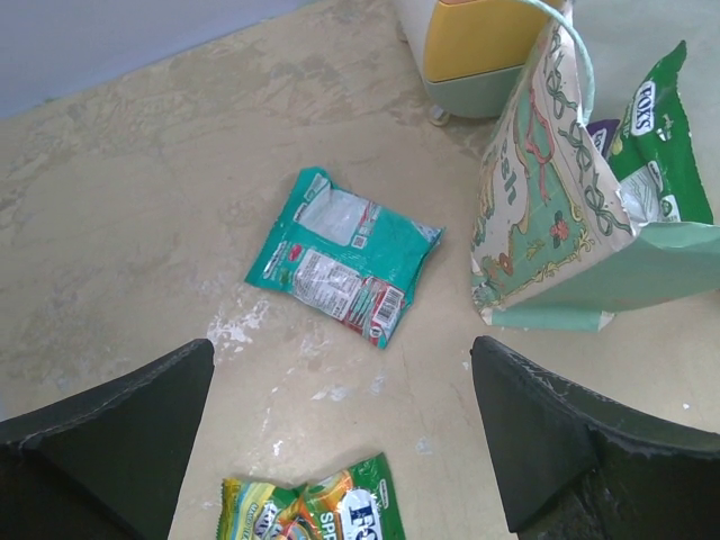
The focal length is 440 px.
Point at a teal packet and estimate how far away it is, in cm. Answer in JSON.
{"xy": [339, 252], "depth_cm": 41.2}
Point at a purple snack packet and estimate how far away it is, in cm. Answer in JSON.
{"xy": [601, 129], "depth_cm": 36.2}
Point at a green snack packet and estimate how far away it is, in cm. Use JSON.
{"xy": [650, 158], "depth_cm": 28.4}
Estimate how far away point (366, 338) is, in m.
0.415
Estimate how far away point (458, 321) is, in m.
0.433
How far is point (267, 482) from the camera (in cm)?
39.0
